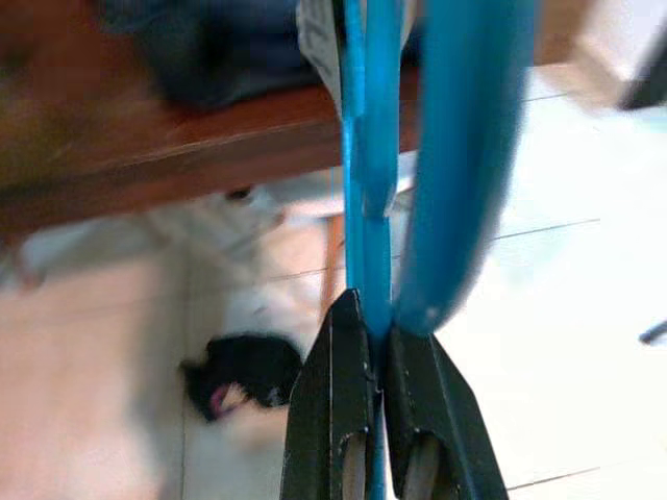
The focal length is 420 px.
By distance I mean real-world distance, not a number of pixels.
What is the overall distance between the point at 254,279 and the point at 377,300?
93.8 centimetres

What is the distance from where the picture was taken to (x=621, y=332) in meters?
0.895

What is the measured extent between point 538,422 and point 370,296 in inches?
35.31

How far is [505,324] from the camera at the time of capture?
917 millimetres

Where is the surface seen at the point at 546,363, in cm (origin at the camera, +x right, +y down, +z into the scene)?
(45.7, 24.3, 87.0)

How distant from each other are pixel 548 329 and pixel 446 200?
38.70 inches

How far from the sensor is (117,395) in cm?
89.4

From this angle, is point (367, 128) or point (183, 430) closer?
point (367, 128)

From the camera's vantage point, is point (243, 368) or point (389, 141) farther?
point (243, 368)

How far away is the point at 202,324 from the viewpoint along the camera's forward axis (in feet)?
3.120

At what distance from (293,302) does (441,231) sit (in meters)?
0.918

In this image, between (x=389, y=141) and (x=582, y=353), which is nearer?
(x=389, y=141)

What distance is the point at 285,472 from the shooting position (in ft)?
0.212

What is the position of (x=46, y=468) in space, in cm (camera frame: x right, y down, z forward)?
(-54.6, 43.7, 84.0)

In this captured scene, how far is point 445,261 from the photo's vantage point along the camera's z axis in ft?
0.219

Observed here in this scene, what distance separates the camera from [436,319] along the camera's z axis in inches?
2.92

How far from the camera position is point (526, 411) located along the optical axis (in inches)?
32.46

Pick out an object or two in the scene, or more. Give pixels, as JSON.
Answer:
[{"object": "blue plastic hanger", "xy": [367, 188]}]
